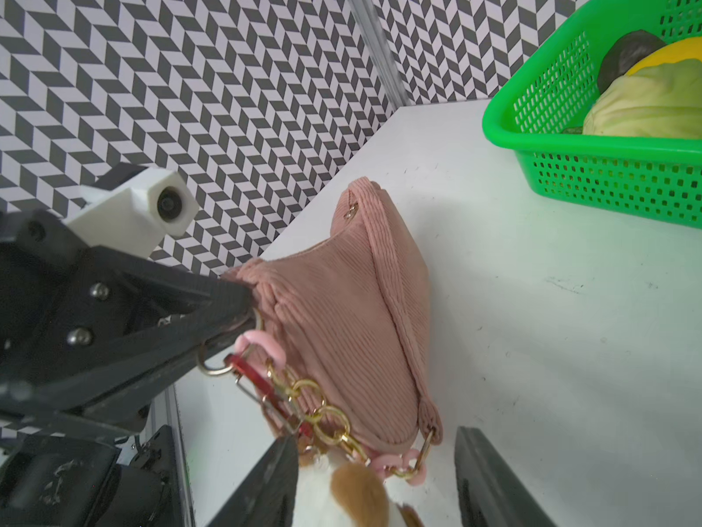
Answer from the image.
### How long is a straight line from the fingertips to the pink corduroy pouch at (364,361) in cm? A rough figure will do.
8 centimeters

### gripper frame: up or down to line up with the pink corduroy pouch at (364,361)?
down

